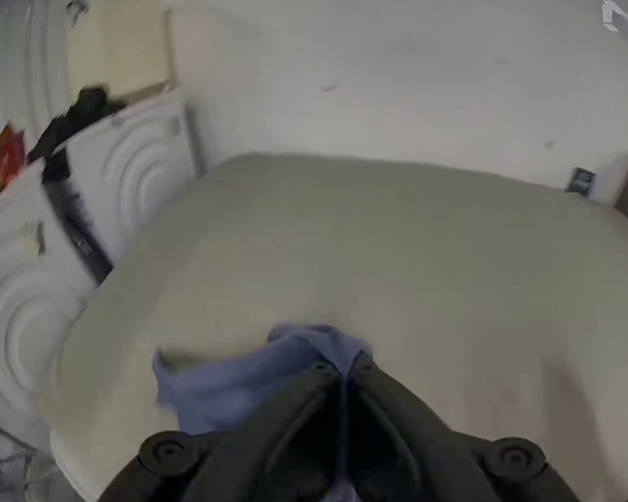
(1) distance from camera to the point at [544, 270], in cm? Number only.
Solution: 40.4
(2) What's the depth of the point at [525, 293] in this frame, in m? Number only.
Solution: 0.370
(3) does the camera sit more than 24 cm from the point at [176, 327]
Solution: yes
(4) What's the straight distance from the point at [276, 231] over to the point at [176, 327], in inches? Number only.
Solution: 12.0
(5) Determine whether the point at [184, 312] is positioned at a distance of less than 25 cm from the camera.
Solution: no
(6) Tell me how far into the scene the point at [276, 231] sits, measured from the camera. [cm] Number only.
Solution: 57.8
